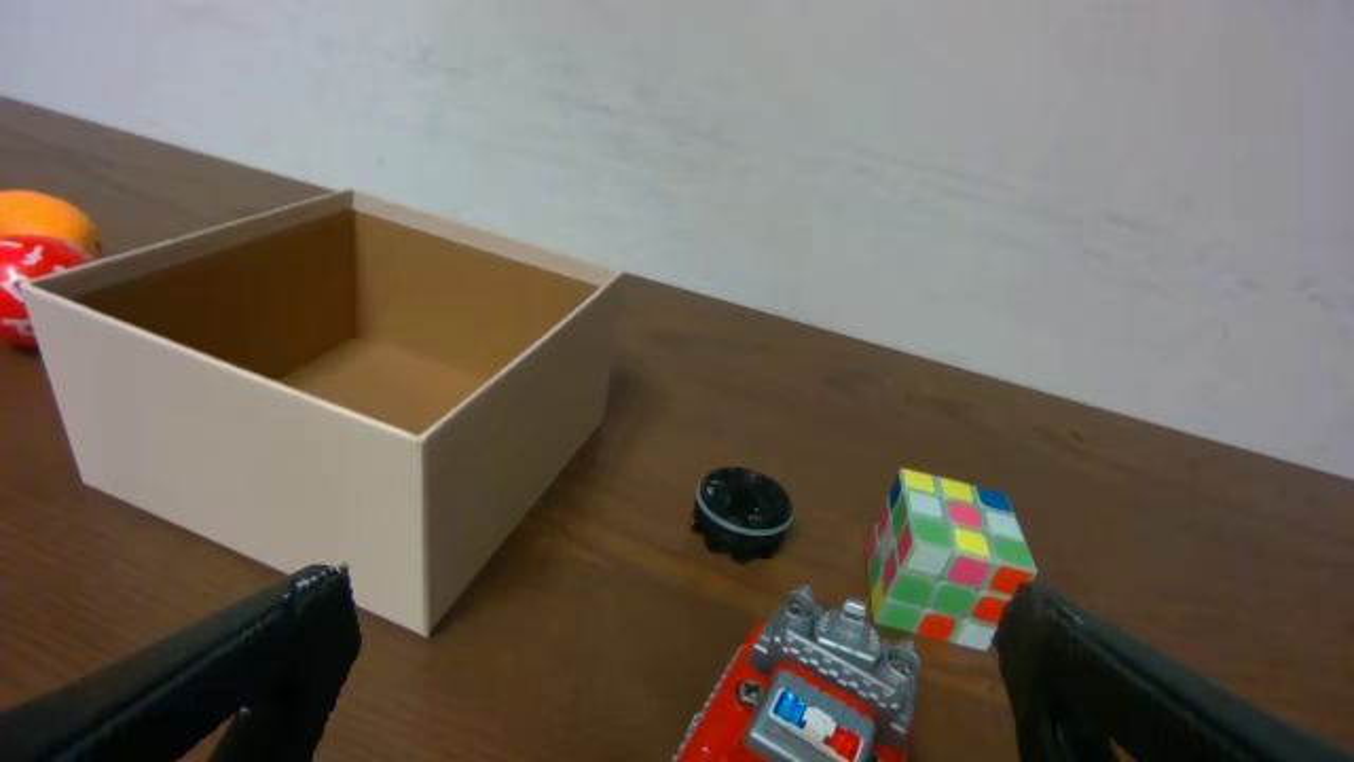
Say which is more distant from the camera: the red toy vehicle near <811, 701> or the colour cube near <946, 551>.
A: the red toy vehicle
B: the colour cube
B
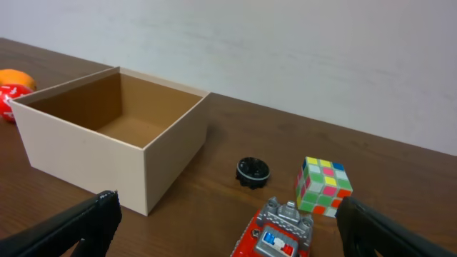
Say which is more distant from the camera: the red toy vehicle near <278, 232> or the colour cube near <323, 185>.
A: the colour cube
B: the red toy vehicle
A
